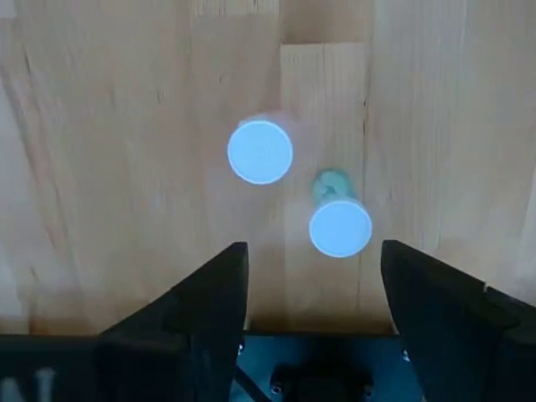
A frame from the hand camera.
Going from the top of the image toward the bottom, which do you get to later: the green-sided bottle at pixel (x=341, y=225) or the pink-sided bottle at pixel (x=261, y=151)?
The green-sided bottle.
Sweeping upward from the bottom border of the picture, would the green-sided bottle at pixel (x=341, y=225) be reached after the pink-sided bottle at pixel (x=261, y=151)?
No.
